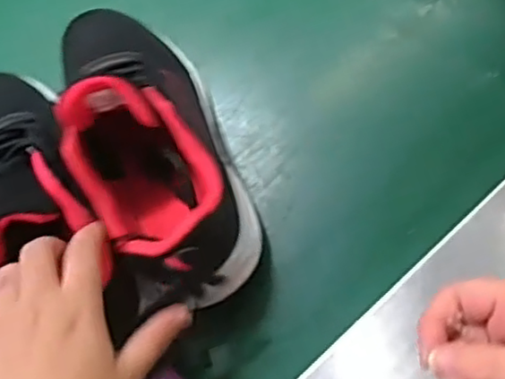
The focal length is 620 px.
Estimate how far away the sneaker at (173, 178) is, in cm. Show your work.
Edges: (75, 17), (224, 301)
Real size parallel to the image plane ≈ 22.4 cm
Size in the image = sqrt((224 - 75)^2 + (301 - 17)^2) = 321 px
Depth = focal length * real size / size in the image = 620 * 22.4 / 321 = 43.3 cm
